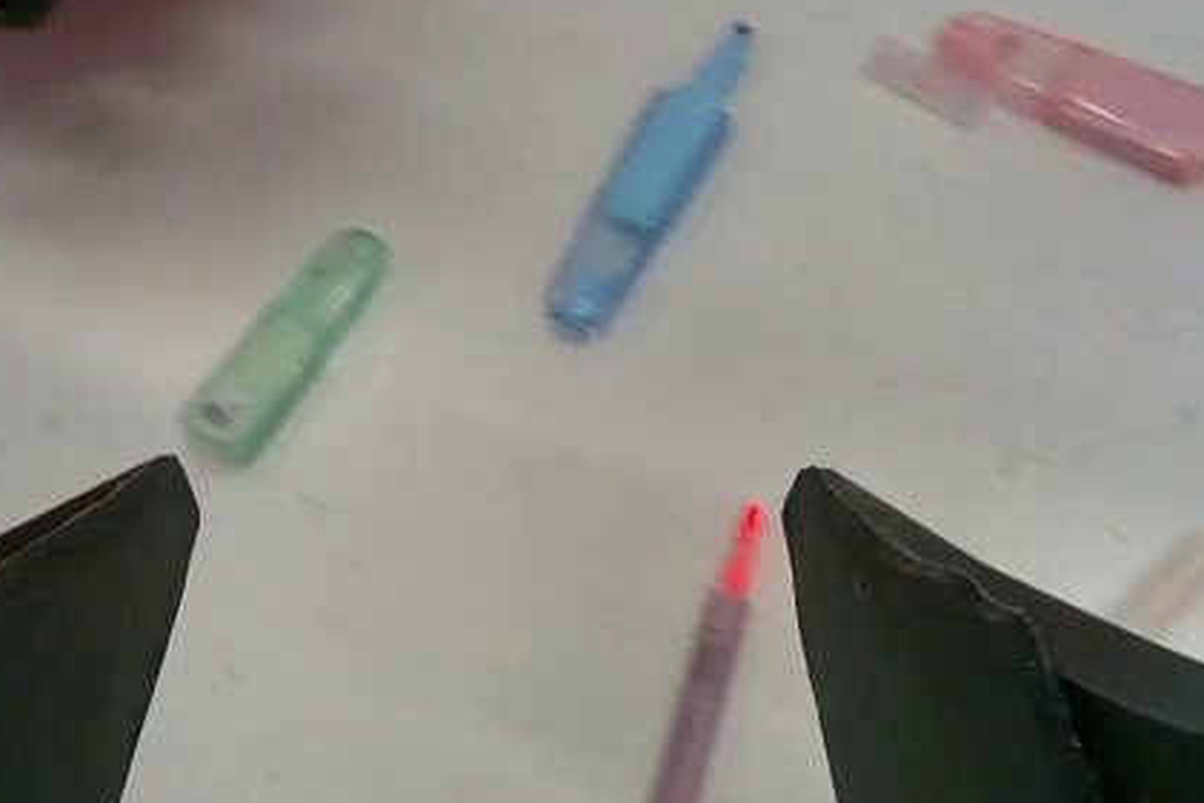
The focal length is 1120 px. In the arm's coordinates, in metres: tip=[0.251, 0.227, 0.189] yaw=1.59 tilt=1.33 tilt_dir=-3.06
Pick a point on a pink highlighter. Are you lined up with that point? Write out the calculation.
Pink highlighter: pixel (1171, 127)
Spot straight below the gripper: (672, 692)
Offset right in the picture ≈ 0.149 m
Offset up in the picture ≈ 0.145 m
Picture right, in the arm's axes = (cos(yaw), sin(yaw)) = (cos(1.59), sin(1.59)) = (-0.019, 1.000)
Picture up, in the arm's axes = (-sin(yaw), cos(yaw)) = (-1.000, -0.019)
Move = offset right * picture right + offset up * picture up = 0.149 * (-0.019, 1.000) + 0.145 * (-1.000, -0.019) = (-0.148, 0.146) m
Goal = tip + move = (0.251, 0.227) + (-0.148, 0.146) = (0.103, 0.373) m
Length of the move = sqrt((-0.148)^2 + 0.146^2) = 0.208 m
Lined up (within 0.02 m)? 0.208 >= 0.02, so no
